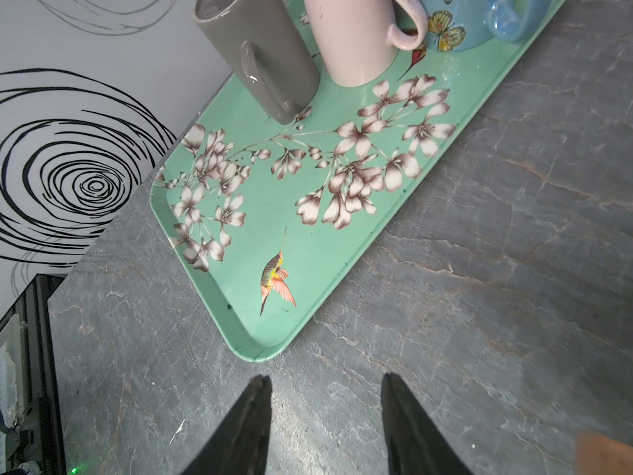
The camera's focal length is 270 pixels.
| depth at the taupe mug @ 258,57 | 9.9 inches. |
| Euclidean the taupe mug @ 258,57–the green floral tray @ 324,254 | 7.3 inches. |
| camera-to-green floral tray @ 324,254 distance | 9.6 inches. |
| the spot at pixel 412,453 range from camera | 2.5 inches. |
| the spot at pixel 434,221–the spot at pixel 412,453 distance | 7.0 inches. |
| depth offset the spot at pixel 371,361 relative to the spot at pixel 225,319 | -2.3 inches. |
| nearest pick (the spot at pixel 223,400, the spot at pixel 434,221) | The spot at pixel 434,221. |
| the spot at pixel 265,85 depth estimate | 10.2 inches. |
